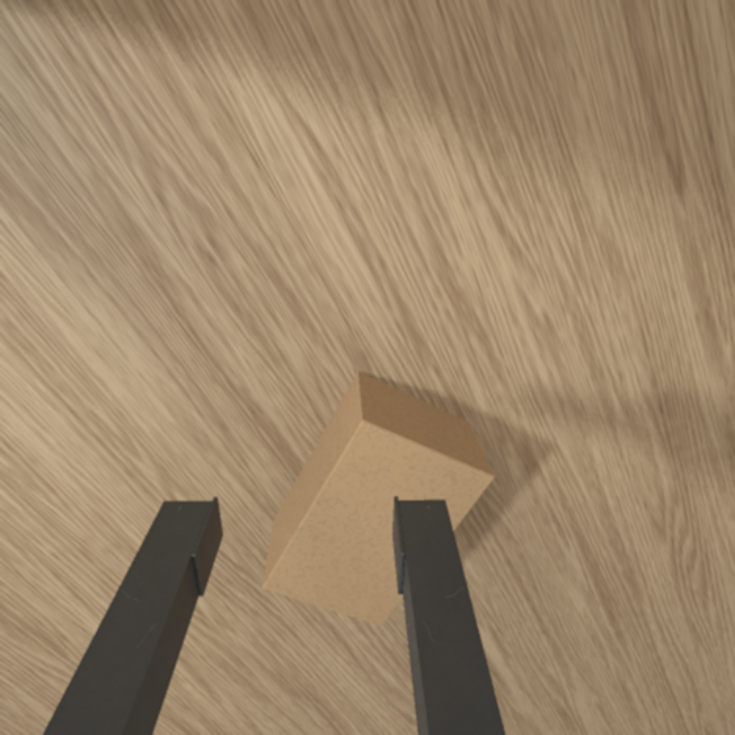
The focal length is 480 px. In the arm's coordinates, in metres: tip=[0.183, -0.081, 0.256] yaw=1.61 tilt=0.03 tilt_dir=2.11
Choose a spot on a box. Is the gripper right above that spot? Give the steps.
Box: pixel (357, 492)
Spot straight below the gripper: (322, 327)
Gap right in the picture ≈ 0.018 m
Gap up in the picture ≈ -0.073 m
Picture right, in the arm's axes = (cos(yaw), sin(yaw)) = (cos(1.61), sin(1.61)) = (-0.039, 0.999)
Picture up, in the arm's axes = (-sin(yaw), cos(yaw)) = (-0.999, -0.039)
Move = gap right × picture right + gap up × picture up = 0.018 × (-0.039, 0.999) + (-0.073) × (-0.999, -0.039) = (0.072, 0.021) m
New position = tip + move = (0.183, -0.081) + (0.072, 0.021) = (0.255, -0.060) m
Length of the move = √(0.072² + 0.021²) = 0.075 m
Lined up (within 0.02 m)? 0.075 ≥ 0.02, so no
